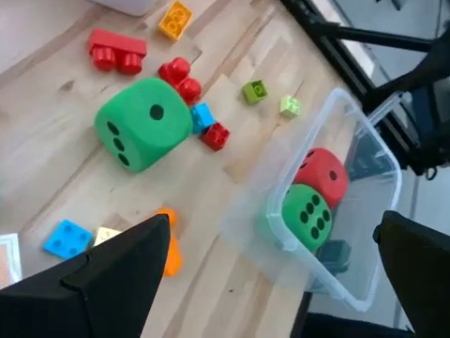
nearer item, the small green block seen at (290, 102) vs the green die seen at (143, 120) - The green die
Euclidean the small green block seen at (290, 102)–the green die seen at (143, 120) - 31.9 cm
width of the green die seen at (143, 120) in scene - 9.9 cm
